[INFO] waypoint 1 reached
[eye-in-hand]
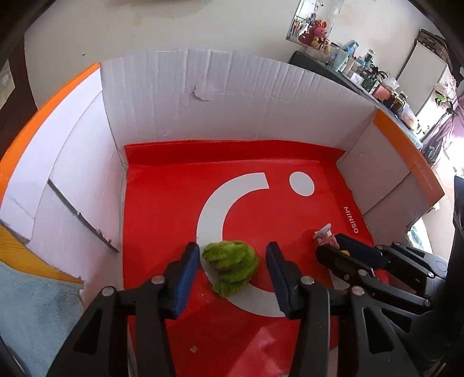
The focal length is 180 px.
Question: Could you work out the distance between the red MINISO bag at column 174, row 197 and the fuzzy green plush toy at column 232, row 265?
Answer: About 7.9 cm

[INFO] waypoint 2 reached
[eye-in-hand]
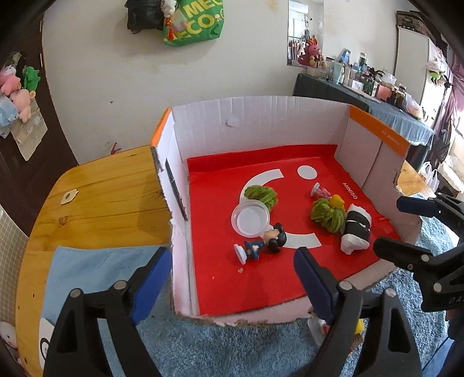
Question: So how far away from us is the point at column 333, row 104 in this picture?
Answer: About 21.5 cm

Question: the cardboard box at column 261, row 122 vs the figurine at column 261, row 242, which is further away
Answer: The cardboard box

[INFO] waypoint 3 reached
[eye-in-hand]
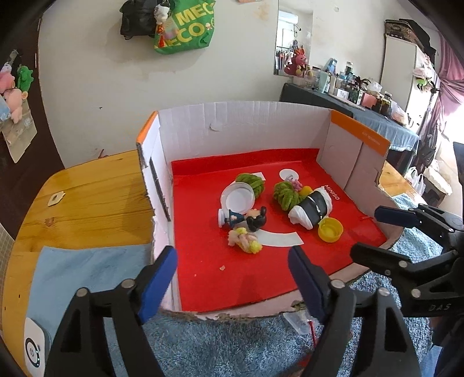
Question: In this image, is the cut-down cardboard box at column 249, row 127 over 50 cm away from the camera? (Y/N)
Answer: N

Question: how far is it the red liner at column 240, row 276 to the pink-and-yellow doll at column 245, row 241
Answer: About 3.4 cm

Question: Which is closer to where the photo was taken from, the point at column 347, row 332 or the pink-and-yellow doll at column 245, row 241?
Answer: The point at column 347, row 332

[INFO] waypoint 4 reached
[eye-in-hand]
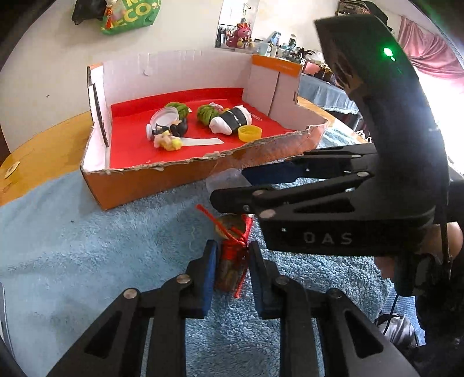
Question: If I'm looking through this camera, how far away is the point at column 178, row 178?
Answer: About 14.5 cm

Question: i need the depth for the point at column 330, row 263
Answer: About 13.0 cm

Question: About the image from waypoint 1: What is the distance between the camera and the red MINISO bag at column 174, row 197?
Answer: About 14.8 cm

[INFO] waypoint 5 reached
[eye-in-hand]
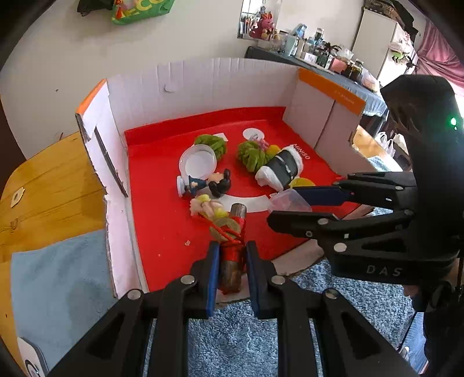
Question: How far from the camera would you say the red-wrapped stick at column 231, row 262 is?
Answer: About 11.0 cm

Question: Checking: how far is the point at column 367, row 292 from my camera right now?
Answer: About 13.3 cm

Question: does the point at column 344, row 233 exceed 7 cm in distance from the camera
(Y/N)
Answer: Y

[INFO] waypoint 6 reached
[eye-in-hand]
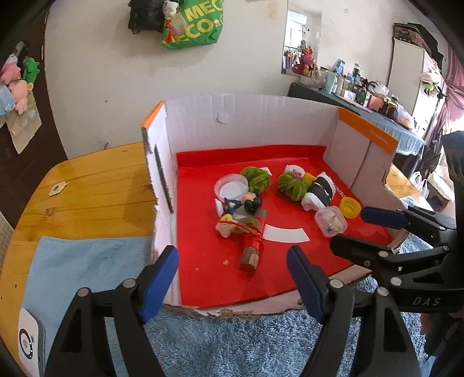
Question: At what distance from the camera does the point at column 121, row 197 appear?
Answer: About 22.5 cm

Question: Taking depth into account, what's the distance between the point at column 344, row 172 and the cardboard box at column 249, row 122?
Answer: About 17.9 cm

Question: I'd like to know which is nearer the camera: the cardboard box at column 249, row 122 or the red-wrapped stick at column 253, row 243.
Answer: The red-wrapped stick

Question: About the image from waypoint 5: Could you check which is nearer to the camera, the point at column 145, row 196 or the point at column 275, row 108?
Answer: The point at column 145, row 196

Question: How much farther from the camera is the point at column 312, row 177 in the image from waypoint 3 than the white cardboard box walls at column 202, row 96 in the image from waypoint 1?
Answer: 15.5 cm

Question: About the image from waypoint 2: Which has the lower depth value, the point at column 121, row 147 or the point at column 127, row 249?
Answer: The point at column 127, row 249

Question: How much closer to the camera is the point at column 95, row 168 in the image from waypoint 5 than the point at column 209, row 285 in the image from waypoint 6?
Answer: 3.8 cm

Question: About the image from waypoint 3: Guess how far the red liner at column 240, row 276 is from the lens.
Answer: About 15.5 cm

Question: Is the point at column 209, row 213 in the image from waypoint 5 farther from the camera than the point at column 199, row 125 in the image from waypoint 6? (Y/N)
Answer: N

